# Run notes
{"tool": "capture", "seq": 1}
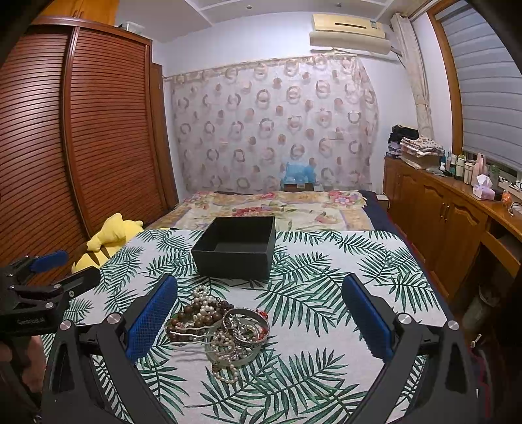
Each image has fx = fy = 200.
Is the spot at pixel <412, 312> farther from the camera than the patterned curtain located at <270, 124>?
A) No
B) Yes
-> A) No
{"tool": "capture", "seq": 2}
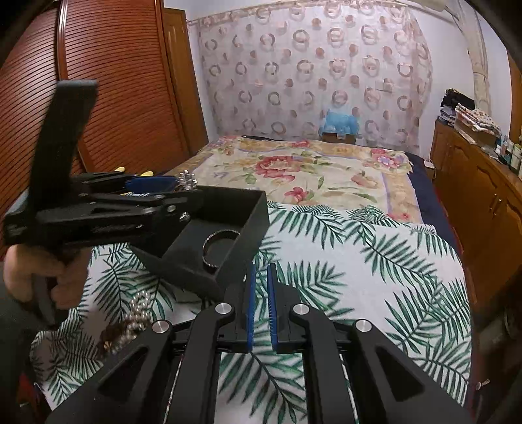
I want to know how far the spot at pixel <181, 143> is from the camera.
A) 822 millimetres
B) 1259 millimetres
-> B) 1259 millimetres
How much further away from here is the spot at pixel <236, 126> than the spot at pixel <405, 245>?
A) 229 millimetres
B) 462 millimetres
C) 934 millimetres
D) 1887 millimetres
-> D) 1887 millimetres
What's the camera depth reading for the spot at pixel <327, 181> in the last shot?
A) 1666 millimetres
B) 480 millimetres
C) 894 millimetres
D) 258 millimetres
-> C) 894 millimetres
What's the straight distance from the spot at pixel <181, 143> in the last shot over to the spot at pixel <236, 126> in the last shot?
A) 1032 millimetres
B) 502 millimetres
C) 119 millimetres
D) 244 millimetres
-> A) 1032 millimetres
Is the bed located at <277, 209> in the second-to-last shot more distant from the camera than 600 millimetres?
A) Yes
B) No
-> A) Yes
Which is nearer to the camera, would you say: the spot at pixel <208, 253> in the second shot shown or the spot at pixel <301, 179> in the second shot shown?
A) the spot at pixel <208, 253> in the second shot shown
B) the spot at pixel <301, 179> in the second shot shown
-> A) the spot at pixel <208, 253> in the second shot shown
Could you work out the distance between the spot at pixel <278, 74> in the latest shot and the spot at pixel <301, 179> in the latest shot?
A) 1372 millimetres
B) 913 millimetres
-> A) 1372 millimetres
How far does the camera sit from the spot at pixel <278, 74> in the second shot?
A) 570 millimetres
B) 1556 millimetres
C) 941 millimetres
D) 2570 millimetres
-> B) 1556 millimetres
